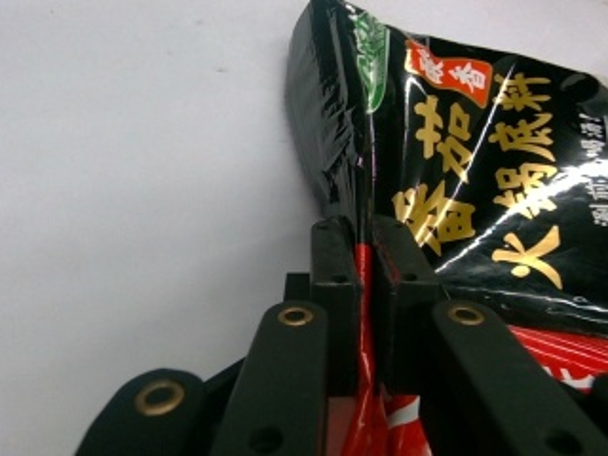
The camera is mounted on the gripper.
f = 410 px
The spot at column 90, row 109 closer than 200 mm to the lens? yes
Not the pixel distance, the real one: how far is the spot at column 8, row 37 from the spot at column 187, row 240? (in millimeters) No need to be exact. 101
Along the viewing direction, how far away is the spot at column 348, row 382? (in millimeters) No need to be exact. 75
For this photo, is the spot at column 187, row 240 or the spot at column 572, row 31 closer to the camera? spot at column 187, row 240
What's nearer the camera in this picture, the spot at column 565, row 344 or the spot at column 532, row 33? spot at column 565, row 344
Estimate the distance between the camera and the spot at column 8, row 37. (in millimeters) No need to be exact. 146
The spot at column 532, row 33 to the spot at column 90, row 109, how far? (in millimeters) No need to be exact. 195
